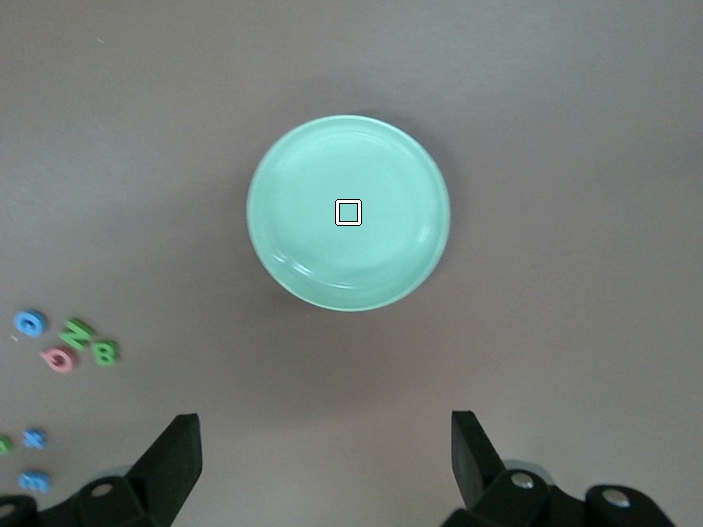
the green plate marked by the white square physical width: 20.0 centimeters.
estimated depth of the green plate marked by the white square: 44.1 centimeters.
